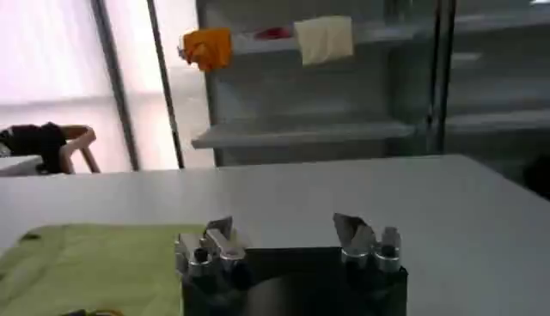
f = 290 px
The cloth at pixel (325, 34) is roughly 7.7 inches across.
